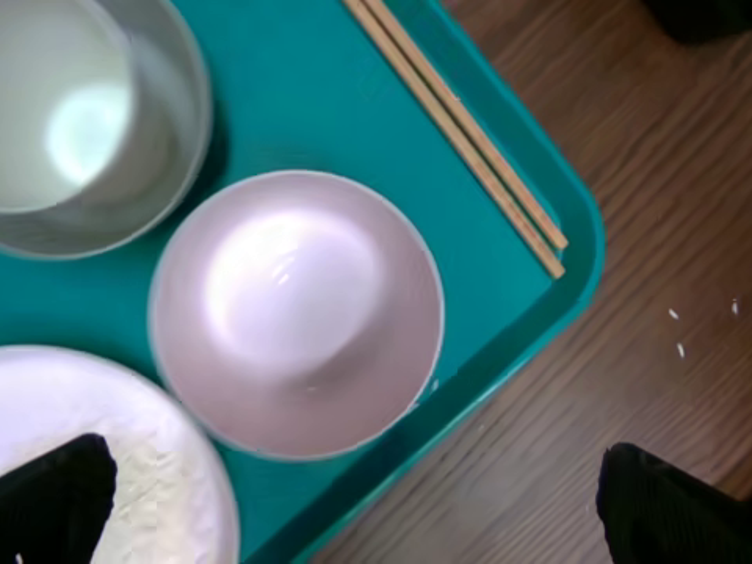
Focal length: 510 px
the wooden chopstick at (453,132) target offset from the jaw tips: 0.047 m to the right; 0.028 m up; 0.188 m forward
